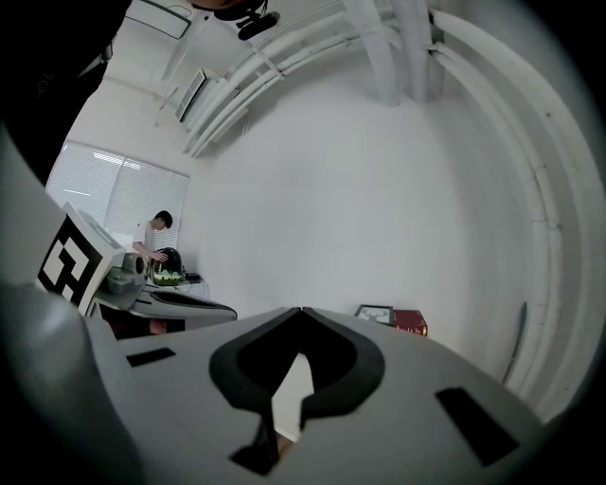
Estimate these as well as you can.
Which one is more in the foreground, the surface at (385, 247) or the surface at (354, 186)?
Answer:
The surface at (385, 247).
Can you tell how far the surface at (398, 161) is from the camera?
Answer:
Approx. 620 millimeters.
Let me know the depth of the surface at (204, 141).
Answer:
Approx. 1743 millimeters.
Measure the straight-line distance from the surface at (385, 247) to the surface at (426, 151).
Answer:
Approx. 564 millimeters.
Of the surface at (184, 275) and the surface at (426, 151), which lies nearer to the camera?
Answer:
The surface at (426, 151).
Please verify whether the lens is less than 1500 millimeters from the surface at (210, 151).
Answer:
No.
